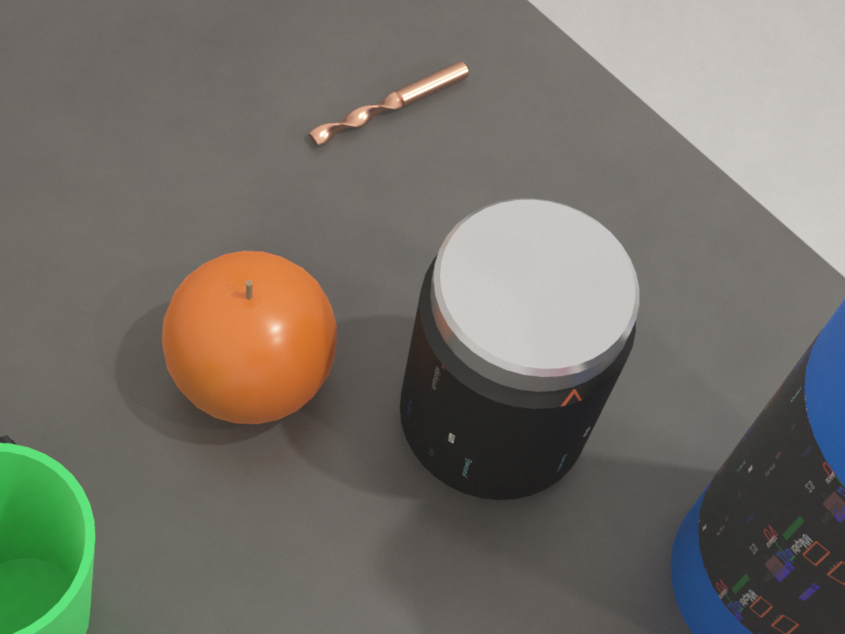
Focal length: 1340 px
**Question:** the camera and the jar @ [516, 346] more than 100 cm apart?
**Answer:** No.

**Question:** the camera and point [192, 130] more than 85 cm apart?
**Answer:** No.

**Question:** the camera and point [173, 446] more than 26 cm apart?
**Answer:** Yes.

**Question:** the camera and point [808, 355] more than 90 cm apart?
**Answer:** No.

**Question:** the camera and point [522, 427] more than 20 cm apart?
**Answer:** Yes.

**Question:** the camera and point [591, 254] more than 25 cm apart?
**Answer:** Yes.

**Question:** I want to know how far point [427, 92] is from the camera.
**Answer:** 63.7 cm or so.

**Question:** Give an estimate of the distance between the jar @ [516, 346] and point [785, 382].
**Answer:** About 8.8 cm apart.

